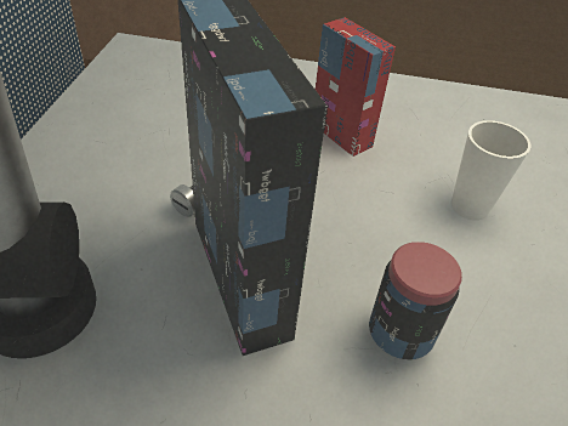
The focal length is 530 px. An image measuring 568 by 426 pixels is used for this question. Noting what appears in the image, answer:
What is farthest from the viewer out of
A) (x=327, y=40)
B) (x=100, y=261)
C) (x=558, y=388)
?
(x=327, y=40)

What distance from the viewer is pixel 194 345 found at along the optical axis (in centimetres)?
52.2

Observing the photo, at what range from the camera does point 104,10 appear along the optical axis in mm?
2301

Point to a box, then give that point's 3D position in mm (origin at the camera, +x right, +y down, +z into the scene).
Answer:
(250, 162), at (-22, -33, 341)

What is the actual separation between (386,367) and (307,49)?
2.396 meters

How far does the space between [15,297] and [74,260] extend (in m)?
0.063

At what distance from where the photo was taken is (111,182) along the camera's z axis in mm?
672

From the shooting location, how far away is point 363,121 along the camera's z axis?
2.291ft

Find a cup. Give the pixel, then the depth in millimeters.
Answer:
(487, 168), 598 millimeters

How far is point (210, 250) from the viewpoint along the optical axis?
563mm

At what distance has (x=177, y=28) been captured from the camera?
2.298 m

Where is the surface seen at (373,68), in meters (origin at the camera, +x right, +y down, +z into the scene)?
(0.108, -0.175, 0.639)

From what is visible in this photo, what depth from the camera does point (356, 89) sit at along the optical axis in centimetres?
67.2

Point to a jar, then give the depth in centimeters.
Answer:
(414, 300), 45.9 centimeters

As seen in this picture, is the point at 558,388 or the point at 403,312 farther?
the point at 558,388

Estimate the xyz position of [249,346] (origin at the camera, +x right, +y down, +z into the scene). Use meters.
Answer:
(-0.033, 0.126, 0.508)

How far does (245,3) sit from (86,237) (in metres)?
0.334

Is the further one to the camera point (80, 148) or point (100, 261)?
point (80, 148)

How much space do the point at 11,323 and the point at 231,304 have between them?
202 mm

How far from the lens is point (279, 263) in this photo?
0.432m
